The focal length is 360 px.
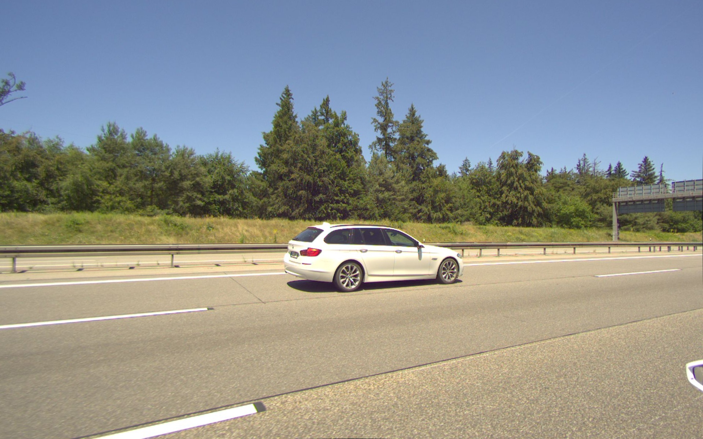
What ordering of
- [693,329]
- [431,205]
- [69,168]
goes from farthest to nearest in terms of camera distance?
[431,205], [69,168], [693,329]

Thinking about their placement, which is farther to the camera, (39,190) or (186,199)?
(186,199)

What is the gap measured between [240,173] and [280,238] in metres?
58.6

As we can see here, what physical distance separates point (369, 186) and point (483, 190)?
30.7 meters

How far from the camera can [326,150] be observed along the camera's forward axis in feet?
190

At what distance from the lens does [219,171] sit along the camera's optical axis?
59.1 meters

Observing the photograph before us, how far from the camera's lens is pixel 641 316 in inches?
242

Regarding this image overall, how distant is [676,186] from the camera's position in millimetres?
57125

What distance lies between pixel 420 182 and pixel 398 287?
228ft

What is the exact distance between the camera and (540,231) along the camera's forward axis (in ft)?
183

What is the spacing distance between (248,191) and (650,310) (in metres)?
53.4

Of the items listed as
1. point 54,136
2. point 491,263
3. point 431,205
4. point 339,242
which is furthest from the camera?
point 431,205

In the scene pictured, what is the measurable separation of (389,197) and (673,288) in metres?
53.0

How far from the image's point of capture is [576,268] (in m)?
13.0

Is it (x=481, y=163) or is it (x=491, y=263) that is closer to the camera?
(x=491, y=263)

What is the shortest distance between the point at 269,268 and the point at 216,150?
63.0m

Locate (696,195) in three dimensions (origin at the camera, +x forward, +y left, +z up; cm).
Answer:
(5531, -5249, 390)

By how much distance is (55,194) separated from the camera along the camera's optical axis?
1582 inches

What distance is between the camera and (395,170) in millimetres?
68768

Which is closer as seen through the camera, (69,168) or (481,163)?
(69,168)

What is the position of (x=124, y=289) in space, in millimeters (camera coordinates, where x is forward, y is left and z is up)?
(7343, 4681, -1312)

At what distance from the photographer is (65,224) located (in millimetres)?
28693

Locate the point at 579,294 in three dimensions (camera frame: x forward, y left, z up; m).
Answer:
(7.95, -4.96, -1.54)
